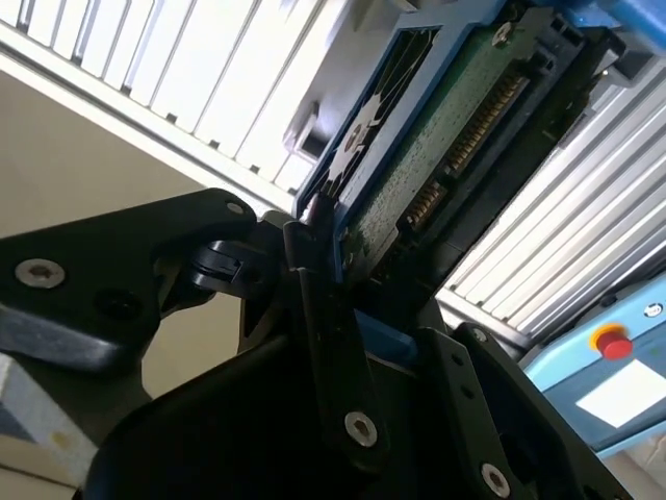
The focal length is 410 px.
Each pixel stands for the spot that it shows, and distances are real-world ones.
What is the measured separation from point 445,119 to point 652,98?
33.6 cm

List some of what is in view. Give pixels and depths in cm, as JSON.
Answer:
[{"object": "disk", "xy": [437, 156], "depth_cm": 10.6}]

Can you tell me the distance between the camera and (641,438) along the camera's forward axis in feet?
1.659

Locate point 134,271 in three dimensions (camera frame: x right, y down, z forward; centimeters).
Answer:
(-3.7, 0.4, 7.7)

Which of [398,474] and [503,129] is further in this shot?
[503,129]

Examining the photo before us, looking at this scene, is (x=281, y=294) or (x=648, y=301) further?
(x=648, y=301)

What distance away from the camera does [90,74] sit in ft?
1.091

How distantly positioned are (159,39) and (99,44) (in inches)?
1.93

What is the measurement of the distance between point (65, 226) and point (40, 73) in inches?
13.57

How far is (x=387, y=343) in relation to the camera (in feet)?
0.344

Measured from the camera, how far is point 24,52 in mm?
327

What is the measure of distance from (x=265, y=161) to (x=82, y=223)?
0.972 ft

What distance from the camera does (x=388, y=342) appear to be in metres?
0.105

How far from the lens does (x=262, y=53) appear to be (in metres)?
0.321

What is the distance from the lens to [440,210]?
107 millimetres

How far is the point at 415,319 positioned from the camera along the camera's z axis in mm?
118

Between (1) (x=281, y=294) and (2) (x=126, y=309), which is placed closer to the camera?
(2) (x=126, y=309)

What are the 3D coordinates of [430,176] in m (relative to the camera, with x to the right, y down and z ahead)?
(0.025, -0.018, 0.106)
